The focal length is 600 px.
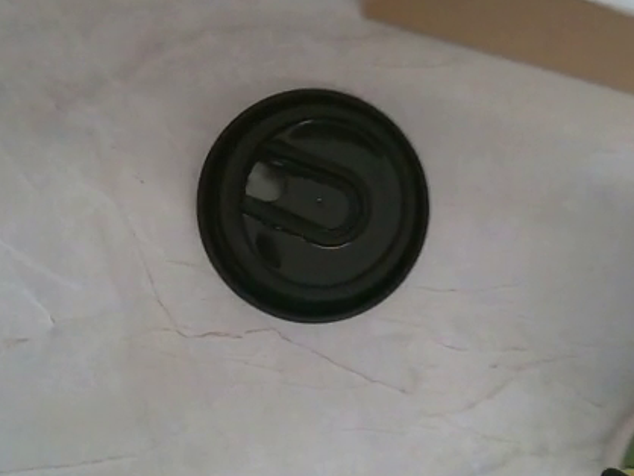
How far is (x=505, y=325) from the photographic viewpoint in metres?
0.243

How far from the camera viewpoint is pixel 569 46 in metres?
0.227

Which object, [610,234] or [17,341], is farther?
[610,234]

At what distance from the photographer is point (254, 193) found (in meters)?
0.229

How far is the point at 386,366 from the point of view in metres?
0.235

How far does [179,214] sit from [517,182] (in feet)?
0.448

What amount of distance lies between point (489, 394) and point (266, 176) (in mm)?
125

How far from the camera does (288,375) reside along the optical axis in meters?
0.229

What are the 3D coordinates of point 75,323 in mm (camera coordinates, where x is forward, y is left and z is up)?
(219, 91, -32)

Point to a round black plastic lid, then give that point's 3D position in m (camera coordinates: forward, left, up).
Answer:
[314,206], at (0.229, 0.001, 0.012)

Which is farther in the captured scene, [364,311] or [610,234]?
[610,234]

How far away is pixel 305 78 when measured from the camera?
23.8 cm

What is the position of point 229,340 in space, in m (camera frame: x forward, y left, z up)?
(0.227, 0.034, -0.040)

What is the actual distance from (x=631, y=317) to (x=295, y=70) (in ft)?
0.565

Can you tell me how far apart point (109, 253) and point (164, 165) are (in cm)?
3.9

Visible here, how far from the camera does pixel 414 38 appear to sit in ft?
0.804

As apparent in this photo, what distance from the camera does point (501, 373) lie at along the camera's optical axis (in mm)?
241
